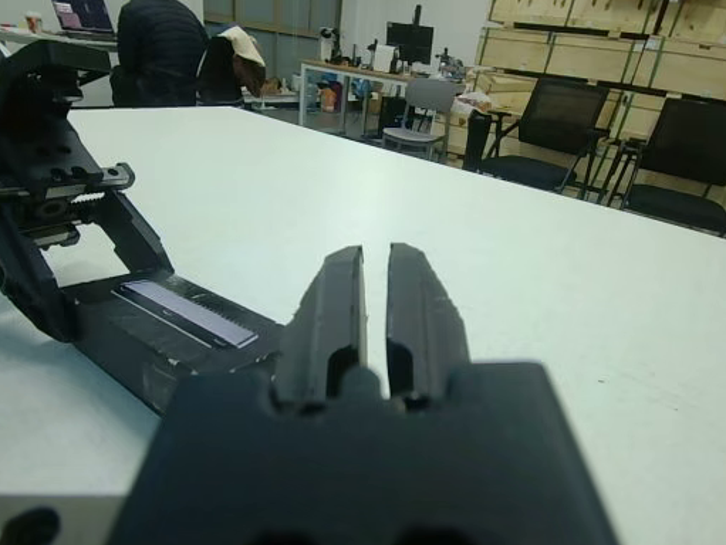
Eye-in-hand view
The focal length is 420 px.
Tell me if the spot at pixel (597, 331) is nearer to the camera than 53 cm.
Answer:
Yes.
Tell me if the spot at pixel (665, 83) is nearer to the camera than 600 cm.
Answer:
Yes.
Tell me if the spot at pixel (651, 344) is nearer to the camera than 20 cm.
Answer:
No.
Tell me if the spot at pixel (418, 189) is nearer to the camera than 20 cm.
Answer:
No.
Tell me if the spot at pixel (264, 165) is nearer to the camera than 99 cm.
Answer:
Yes.
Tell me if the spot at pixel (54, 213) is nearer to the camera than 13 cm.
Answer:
No.
